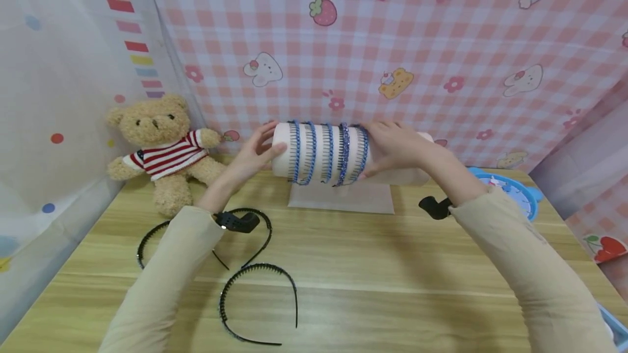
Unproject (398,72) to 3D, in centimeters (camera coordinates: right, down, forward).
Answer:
(15.5, -21.8, 46.4)

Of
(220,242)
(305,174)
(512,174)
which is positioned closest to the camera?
(305,174)

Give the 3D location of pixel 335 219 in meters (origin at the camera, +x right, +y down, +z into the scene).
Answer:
(0.041, 0.105, 0.531)

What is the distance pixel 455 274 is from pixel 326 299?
9.61 inches

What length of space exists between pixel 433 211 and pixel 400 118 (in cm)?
28.4

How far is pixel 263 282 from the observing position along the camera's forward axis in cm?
43.2

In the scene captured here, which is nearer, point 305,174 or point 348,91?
point 305,174

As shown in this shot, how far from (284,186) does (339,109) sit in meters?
0.236

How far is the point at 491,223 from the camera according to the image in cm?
27.1

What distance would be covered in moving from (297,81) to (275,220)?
32.2 centimetres

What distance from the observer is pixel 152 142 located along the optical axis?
50.1cm

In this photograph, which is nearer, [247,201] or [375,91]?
[375,91]

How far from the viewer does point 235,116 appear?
557 mm

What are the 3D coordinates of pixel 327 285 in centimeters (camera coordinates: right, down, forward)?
(2.0, 21.2, 43.0)

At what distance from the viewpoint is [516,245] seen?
262mm

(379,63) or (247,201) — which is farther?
(247,201)

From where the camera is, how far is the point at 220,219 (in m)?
0.356

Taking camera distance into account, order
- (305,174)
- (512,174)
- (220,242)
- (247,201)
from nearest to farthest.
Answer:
(305,174), (220,242), (247,201), (512,174)

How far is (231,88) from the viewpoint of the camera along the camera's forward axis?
0.497m

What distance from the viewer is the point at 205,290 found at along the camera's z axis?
423 millimetres

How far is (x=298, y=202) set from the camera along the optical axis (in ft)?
1.796

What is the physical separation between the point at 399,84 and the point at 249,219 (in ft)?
1.310

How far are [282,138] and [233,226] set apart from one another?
173 mm
